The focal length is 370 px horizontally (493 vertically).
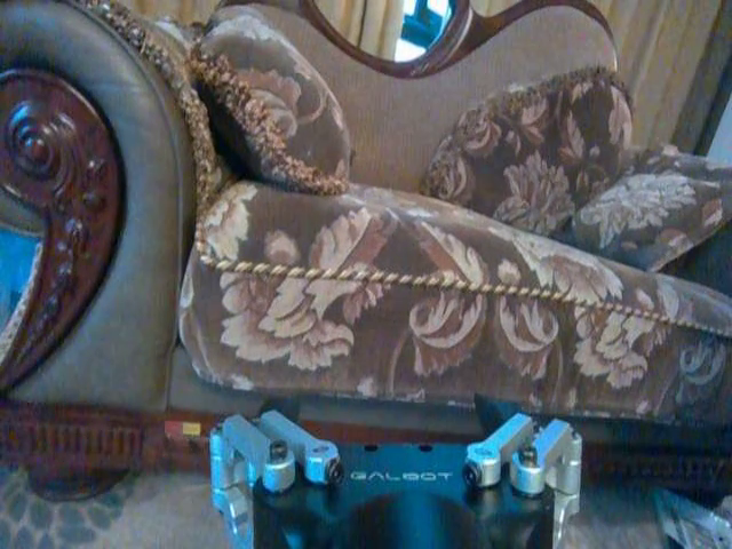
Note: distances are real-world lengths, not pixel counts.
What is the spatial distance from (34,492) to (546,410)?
2.966 ft

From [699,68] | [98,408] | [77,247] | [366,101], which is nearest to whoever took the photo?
[77,247]

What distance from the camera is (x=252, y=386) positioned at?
554mm

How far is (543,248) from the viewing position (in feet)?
2.40

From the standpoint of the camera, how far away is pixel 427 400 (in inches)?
24.69

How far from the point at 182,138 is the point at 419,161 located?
0.95 m

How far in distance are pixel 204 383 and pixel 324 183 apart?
1.072ft

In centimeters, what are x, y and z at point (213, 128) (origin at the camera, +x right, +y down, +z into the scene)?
(-26.6, -18.8, 62.0)

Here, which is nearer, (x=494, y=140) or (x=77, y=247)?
(x=77, y=247)

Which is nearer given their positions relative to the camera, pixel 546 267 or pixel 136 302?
pixel 136 302

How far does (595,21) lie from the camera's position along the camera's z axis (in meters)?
1.58

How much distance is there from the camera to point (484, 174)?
1.22m

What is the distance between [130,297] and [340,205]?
335mm

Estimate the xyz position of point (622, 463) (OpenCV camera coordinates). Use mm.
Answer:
(626, 347, 920)

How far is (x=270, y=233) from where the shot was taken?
538 millimetres

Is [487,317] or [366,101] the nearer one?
[487,317]

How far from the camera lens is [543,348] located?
2.162 ft

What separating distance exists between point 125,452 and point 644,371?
3.154 feet

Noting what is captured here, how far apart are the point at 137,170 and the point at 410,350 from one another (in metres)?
0.44

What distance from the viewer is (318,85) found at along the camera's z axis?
27.31 inches

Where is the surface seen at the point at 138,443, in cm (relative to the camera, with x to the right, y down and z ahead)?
(-39.0, 20.7, 61.6)

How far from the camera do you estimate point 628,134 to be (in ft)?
4.54

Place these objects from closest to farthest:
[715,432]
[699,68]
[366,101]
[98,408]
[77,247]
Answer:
[77,247] < [98,408] < [715,432] < [366,101] < [699,68]
